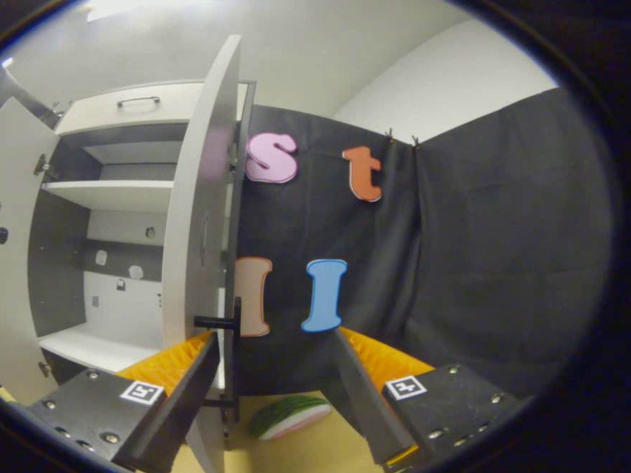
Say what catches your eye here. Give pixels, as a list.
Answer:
- watermelon-slice toy (288, 416)

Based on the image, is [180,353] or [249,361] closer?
[180,353]

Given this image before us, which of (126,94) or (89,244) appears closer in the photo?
(126,94)

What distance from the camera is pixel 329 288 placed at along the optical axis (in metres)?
0.76

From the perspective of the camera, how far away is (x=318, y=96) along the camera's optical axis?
1.97 m

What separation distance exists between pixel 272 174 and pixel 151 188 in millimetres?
451

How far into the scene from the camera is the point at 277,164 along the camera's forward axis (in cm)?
74.4

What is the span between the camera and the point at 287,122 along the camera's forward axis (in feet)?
2.75

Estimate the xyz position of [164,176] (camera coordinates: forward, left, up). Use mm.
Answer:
(541, 436, 207)

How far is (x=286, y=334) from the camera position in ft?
2.25

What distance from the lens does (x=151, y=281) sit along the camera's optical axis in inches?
20.61

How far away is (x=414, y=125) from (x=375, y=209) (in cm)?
83.3

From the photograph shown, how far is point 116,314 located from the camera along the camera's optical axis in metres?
0.45

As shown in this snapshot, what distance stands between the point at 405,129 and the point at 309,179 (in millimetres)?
963

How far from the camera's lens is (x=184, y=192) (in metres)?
0.12

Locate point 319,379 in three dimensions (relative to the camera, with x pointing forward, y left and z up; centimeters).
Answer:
(70.4, -4.7, -60.6)

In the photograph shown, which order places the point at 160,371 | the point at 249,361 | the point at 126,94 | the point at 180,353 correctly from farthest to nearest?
the point at 249,361
the point at 126,94
the point at 180,353
the point at 160,371

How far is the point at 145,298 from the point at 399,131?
65.93 inches
